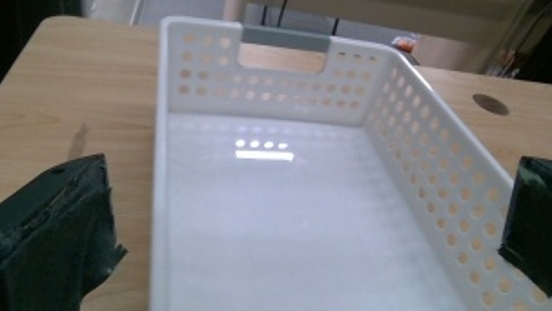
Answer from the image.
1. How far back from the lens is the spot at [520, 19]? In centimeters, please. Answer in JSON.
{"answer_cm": 171.3}
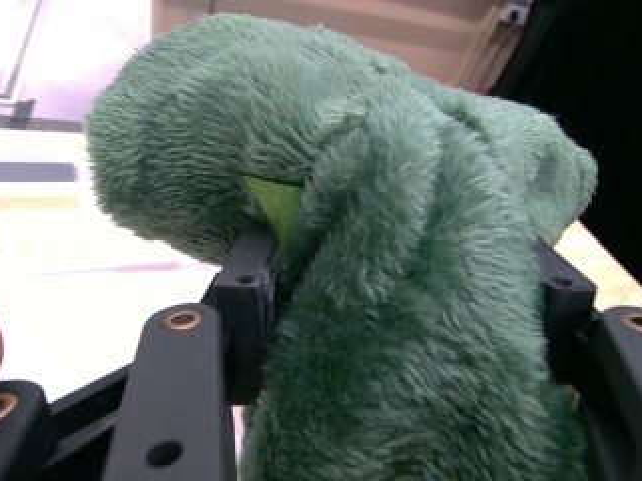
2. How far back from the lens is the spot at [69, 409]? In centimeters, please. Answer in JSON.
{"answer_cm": 6.7}
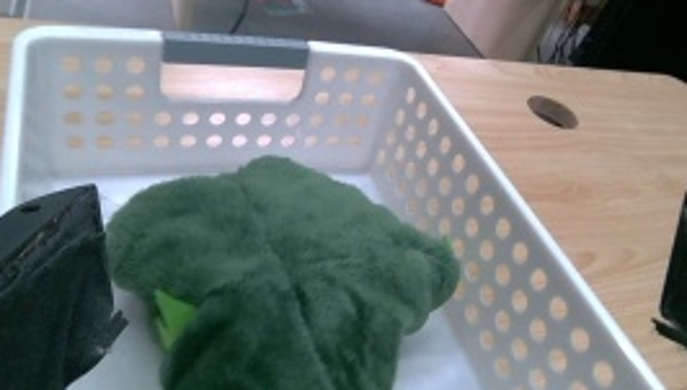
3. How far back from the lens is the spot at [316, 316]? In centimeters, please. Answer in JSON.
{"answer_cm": 19.9}
